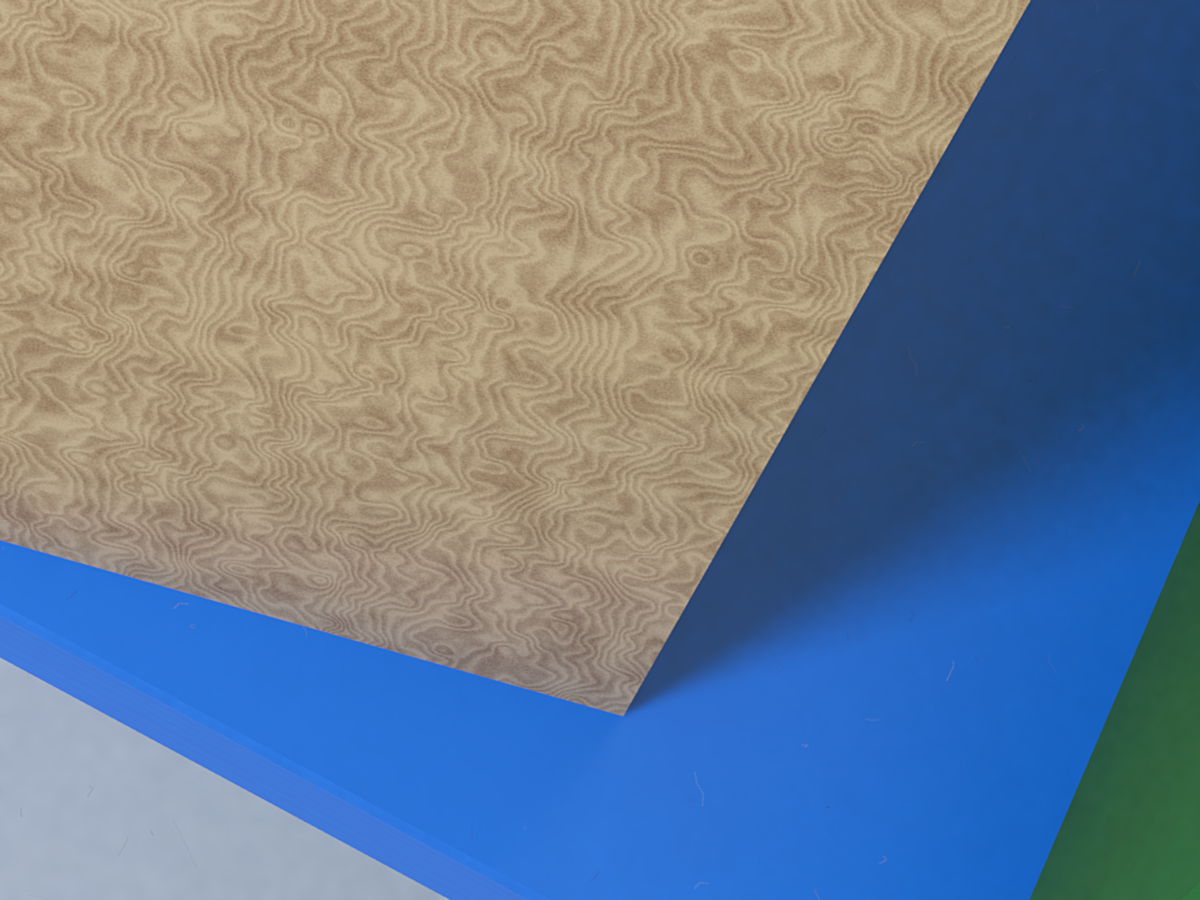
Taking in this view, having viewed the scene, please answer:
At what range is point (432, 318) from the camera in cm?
76.4

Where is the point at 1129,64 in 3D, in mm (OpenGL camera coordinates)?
(168, 122, -1064)

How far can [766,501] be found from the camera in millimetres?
957

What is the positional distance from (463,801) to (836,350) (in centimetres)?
18.8

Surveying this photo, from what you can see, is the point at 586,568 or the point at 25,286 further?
the point at 586,568

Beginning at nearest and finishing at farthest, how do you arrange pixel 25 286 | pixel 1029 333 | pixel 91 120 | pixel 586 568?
pixel 91 120 → pixel 25 286 → pixel 586 568 → pixel 1029 333

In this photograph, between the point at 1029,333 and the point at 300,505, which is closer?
the point at 300,505

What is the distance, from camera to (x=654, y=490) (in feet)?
2.656

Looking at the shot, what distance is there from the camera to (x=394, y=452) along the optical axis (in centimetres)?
81.8

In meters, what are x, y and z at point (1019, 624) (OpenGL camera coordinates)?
(0.119, -0.050, -0.957)

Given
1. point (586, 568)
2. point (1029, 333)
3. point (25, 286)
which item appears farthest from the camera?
point (1029, 333)

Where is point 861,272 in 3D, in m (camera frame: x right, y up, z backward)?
(0.056, 0.038, -0.716)

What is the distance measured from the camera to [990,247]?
1018mm

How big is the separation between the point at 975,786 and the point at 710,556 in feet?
0.461

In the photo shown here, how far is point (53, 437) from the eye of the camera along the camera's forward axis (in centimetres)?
84.4

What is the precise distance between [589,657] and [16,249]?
0.664 ft

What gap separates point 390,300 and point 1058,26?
0.374 m

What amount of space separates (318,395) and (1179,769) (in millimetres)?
224

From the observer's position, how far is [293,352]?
78.8 cm

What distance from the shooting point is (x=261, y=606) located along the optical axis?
2.955 ft

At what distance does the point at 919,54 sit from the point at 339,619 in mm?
306

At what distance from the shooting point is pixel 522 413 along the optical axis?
31.15 inches
